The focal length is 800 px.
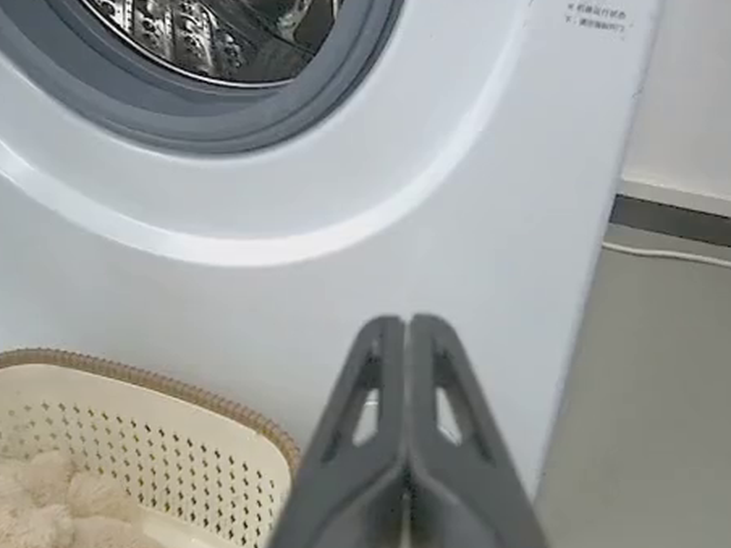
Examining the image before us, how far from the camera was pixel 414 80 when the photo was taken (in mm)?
457

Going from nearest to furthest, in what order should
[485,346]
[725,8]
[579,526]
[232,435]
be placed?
1. [485,346]
2. [232,435]
3. [579,526]
4. [725,8]

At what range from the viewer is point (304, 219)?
539 millimetres

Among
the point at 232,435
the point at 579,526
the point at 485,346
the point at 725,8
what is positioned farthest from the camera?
the point at 725,8

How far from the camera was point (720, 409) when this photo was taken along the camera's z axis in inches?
31.20

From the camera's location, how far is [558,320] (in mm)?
492

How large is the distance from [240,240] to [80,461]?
0.838 feet

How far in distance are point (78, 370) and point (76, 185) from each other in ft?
0.466

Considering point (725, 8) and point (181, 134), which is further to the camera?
point (725, 8)

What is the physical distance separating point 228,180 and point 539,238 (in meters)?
0.217

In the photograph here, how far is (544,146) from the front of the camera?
430 millimetres

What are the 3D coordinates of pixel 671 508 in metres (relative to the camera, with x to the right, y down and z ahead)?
(0.275, 0.210, 0.699)

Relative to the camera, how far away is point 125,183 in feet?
1.920

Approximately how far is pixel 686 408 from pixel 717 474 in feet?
0.278

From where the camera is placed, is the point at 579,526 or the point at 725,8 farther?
the point at 725,8

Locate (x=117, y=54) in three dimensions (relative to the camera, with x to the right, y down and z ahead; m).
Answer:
(-0.181, -0.162, 0.590)

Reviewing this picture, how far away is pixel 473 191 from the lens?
0.462 metres

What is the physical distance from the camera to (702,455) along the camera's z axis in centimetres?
74.8

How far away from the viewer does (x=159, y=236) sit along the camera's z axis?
1.945ft

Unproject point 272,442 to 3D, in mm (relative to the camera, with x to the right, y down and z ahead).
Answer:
(-66, 119, 564)

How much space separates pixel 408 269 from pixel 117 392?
0.259 m

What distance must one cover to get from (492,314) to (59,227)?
1.106ft
